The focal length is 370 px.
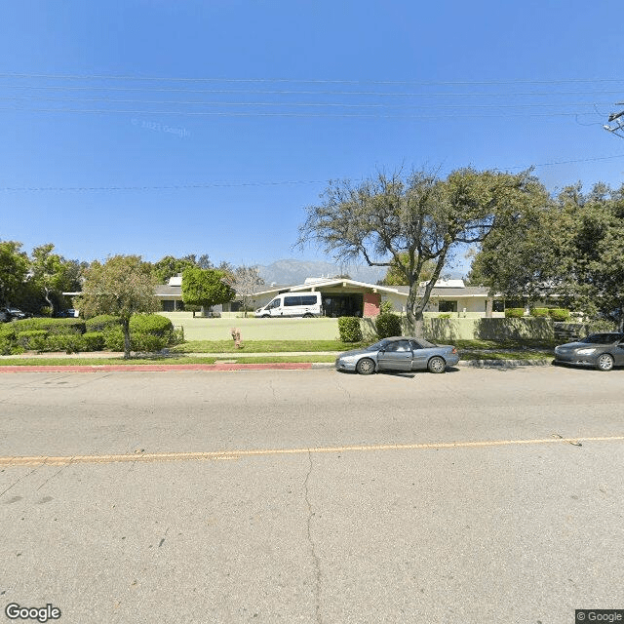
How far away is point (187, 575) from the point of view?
287 cm

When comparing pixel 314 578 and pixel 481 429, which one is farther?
pixel 481 429

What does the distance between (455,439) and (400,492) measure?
86.6 inches

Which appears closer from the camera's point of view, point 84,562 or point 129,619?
point 129,619

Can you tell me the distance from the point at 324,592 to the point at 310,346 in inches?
624

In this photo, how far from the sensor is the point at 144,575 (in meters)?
2.88

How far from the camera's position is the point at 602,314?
16.1 m

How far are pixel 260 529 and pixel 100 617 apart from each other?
4.46 feet

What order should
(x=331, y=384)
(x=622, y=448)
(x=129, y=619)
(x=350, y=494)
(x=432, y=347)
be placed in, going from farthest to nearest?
(x=432, y=347) > (x=331, y=384) > (x=622, y=448) > (x=350, y=494) > (x=129, y=619)

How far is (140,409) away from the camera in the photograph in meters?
7.87

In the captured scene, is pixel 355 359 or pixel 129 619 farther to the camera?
pixel 355 359

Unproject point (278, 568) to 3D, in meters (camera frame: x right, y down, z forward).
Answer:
(-0.27, 2.04, 2.95)

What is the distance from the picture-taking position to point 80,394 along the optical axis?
9352 mm

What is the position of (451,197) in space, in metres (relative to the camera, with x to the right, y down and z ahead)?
(4.98, -4.08, 13.23)

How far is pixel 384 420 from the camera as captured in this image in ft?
22.9

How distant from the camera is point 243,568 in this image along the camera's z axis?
2.94 metres

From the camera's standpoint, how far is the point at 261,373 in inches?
502

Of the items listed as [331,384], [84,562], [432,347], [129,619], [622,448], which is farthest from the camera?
[432,347]

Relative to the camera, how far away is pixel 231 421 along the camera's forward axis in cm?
689

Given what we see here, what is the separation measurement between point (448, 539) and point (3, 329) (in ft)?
71.7

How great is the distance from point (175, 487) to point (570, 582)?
383cm

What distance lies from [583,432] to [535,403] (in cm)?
216

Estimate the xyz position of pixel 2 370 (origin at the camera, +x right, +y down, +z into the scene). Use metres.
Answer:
(-11.03, 2.10, 13.23)
